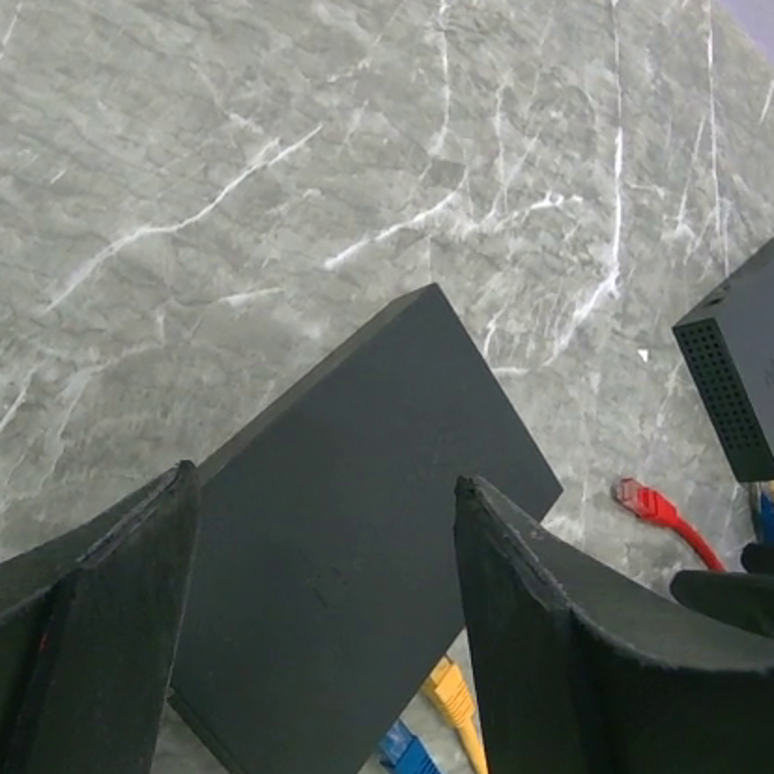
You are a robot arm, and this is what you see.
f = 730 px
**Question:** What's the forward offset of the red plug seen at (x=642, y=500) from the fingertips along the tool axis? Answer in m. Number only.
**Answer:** 0.105

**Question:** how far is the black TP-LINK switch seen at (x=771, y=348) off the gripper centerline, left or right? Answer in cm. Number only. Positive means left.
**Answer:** -23.8

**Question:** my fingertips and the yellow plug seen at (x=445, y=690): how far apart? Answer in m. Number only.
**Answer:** 0.141

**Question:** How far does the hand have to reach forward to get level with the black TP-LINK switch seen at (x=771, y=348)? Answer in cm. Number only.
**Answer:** 20.6

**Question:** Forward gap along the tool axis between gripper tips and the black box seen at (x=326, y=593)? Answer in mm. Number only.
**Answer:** 15

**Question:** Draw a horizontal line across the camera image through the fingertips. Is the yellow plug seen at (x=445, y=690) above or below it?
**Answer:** below

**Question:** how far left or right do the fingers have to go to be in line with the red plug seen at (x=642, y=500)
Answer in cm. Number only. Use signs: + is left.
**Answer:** -14.1

